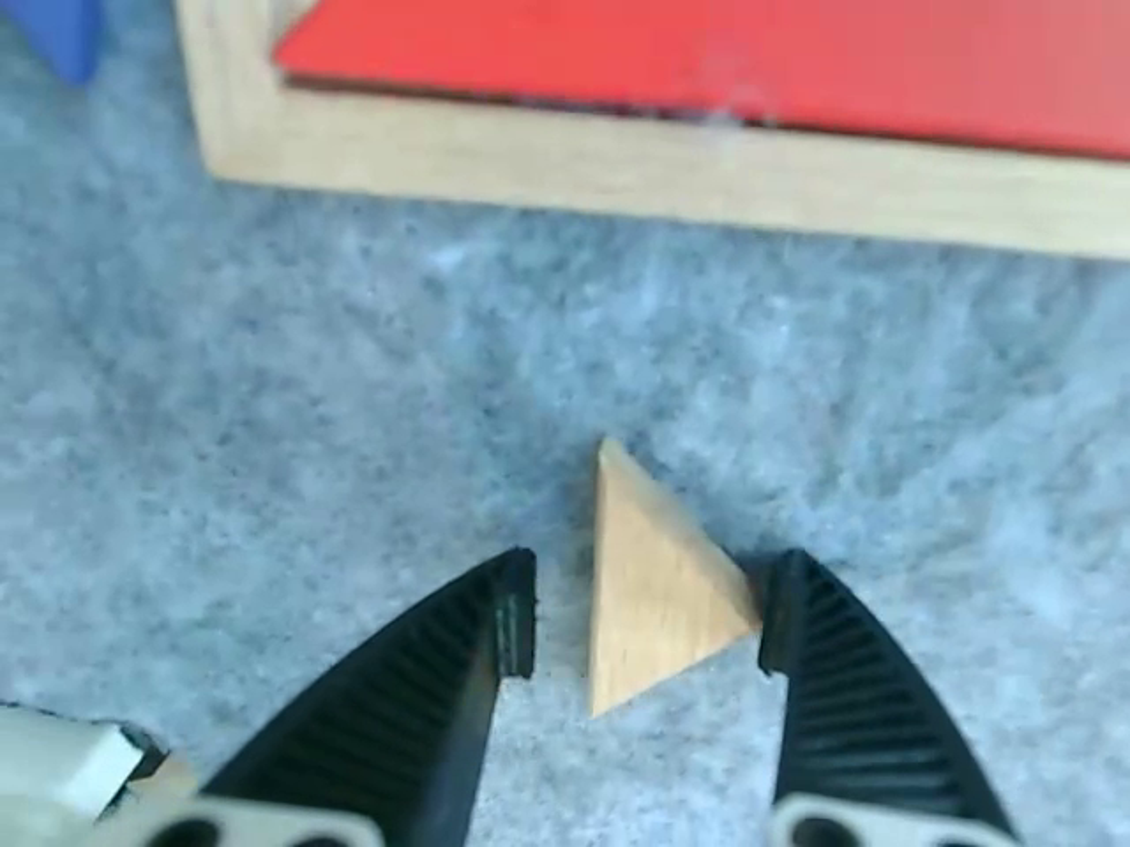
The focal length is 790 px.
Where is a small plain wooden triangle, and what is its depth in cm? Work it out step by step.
Pixel: (673, 600)
Endpoints: (595, 577), (746, 583)
Size in the image = √((746 − 595)² + (583 − 577)²) = 151 px
Physical size ≈ 2.2 cm
Distance from the camera = focal length × physical size / size in the image = 790 × 2.2 / 151 = 11.5 cm
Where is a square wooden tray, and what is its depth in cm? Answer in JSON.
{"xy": [272, 133], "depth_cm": 8.6}
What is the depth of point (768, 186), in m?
0.084
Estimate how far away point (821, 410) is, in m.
0.105
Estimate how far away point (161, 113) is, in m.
0.095
